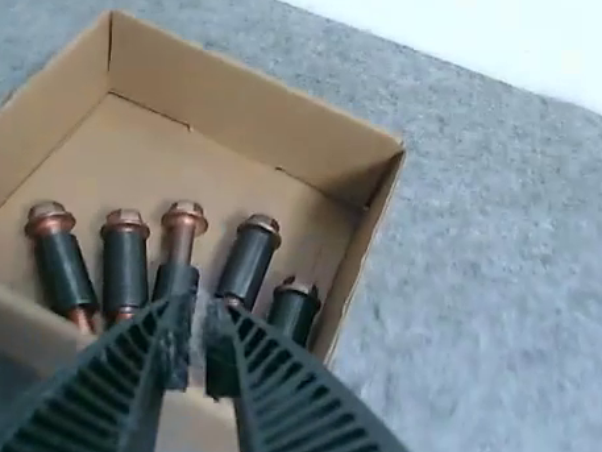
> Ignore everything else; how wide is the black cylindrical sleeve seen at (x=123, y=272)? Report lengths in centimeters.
around 1.7 cm
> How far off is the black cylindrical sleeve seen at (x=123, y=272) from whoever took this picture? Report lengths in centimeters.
around 23.7 cm
